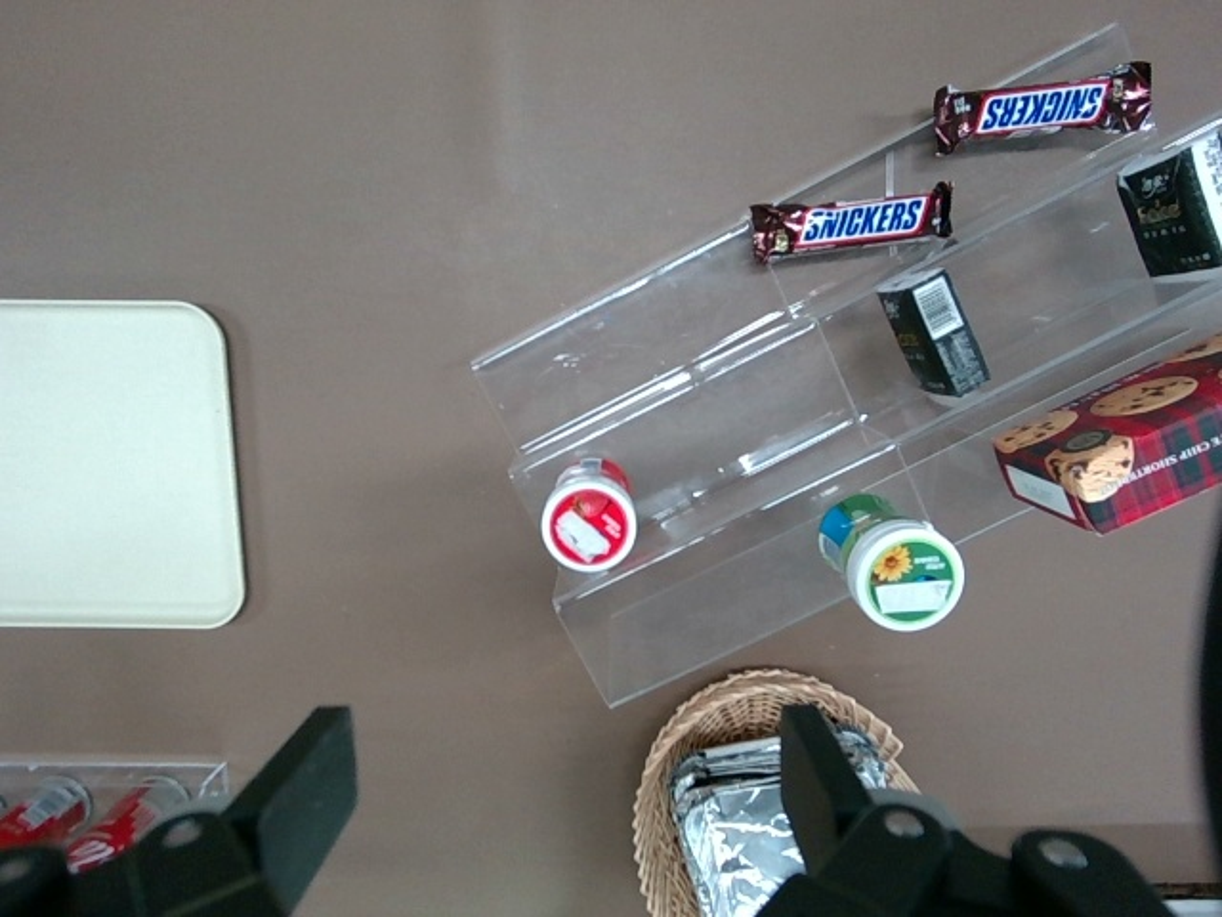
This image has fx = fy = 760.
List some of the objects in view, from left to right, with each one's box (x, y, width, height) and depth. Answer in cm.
- clear acrylic display rack: [474, 122, 742, 583]; 56.1 cm
- white jar red label: [542, 460, 94, 113]; 39.5 cm
- wicker basket: [634, 669, 282, 248]; 58.9 cm
- silver foil package: [670, 726, 218, 191]; 52.8 cm
- Snickers candy bar: [750, 181, 203, 83]; 50.5 cm
- white jar green label: [819, 495, 145, 135]; 35.3 cm
- small black box: [876, 269, 113, 126]; 42.3 cm

